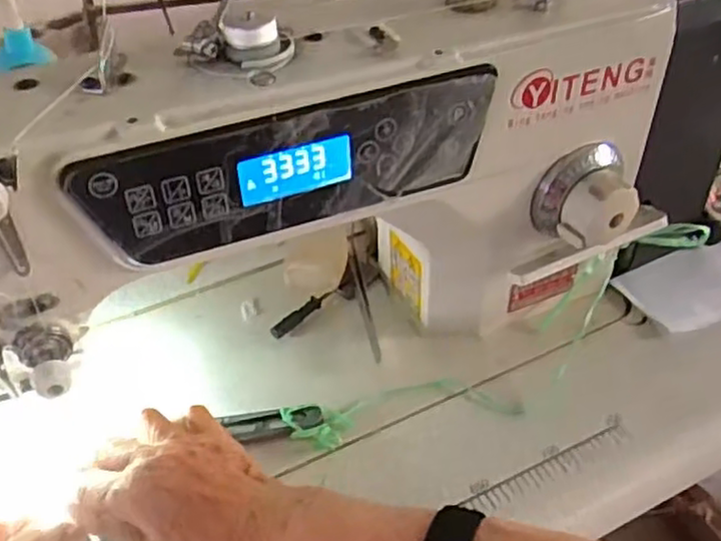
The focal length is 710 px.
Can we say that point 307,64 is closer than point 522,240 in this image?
Yes

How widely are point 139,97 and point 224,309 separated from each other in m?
0.225

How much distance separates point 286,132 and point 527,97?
0.446 ft

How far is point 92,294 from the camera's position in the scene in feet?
1.112

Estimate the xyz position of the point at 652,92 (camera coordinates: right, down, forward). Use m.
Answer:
(0.167, -0.102, 0.409)

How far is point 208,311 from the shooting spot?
51.4 centimetres

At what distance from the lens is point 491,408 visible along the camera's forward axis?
17.46 inches

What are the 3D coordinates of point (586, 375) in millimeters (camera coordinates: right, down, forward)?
(142, 66, 447)

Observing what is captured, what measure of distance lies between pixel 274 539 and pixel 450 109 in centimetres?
22.4

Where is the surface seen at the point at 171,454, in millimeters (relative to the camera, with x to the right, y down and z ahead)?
(-99, 97, 372)

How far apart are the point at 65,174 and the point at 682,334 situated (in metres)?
0.380

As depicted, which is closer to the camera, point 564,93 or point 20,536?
point 20,536

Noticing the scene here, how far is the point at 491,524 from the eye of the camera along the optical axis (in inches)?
12.54

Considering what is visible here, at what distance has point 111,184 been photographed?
0.303 metres

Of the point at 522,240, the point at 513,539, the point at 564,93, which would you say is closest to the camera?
the point at 513,539

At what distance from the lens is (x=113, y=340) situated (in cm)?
49.5

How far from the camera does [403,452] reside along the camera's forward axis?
1.389 ft

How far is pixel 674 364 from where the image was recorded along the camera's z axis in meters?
0.453

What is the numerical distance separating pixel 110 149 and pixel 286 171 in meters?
0.082

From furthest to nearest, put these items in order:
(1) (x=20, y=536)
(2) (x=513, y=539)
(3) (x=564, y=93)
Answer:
(3) (x=564, y=93) → (1) (x=20, y=536) → (2) (x=513, y=539)

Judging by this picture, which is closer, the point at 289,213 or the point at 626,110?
the point at 289,213

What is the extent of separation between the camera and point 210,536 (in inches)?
13.23

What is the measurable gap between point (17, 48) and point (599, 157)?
1.080 ft
